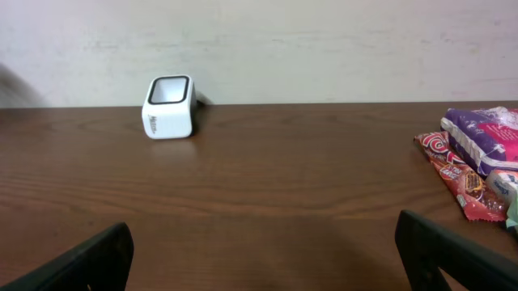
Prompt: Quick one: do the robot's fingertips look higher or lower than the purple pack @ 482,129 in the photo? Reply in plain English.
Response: In the photo, the robot's fingertips appear lower than the purple pack @ 482,129.

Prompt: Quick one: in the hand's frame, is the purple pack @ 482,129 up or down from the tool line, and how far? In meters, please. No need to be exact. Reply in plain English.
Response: Move the gripper 0.06 meters down.

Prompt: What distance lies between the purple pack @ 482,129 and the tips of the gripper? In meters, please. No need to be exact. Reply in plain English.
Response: Estimated at 0.40 meters.

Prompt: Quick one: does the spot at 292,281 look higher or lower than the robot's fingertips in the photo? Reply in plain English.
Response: In the photo, the spot at 292,281 appears lower than the robot's fingertips.

